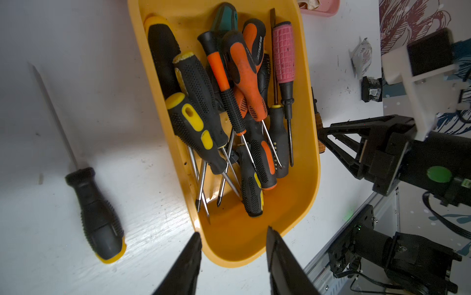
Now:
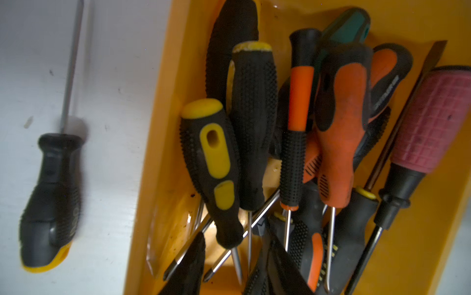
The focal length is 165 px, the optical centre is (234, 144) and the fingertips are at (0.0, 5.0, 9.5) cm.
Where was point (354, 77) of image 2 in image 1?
[238, 49]
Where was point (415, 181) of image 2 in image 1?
[290, 86]
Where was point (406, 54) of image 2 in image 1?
[260, 22]
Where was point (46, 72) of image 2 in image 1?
[33, 135]
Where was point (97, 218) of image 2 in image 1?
[131, 214]
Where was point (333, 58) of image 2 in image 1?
[225, 43]
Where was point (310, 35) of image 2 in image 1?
[208, 35]
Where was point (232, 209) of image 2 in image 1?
[213, 147]
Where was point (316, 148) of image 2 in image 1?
[240, 94]
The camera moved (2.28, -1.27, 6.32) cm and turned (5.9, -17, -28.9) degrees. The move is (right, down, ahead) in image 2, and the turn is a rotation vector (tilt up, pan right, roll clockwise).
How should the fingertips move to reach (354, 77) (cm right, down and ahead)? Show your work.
In image 1: (238, 49)
Lens distortion: small, but non-square pixels can throw off triangulation
Depth by eye: about 7.7 cm
Right of the camera: about 5.6 cm
Down from the camera: about -2.9 cm
From the fingertips = (right, down, depth) - fingertips = (5.6, -2.9, 7.7) - (0.0, 5.0, 9.5) = (5.6, -7.9, -1.8) cm
Between the fingers? no
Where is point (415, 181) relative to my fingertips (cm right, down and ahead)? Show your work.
In image 1: (290, 86)
Lens distortion: small, but non-square pixels can throw off triangulation
Depth by eye: about 9.9 cm
Right of the camera = (x - centre x) * depth / focal length = (415 - 234) * 9.9 / 165 = 10.9 cm
Down from the camera = (y - centre y) * depth / focal length = (181 - 144) * 9.9 / 165 = 2.2 cm
From the fingertips = (right, down, depth) - fingertips = (10.9, 2.2, 9.9) - (0.0, 5.0, 9.5) = (10.9, -2.8, 0.4) cm
Between the fingers? no
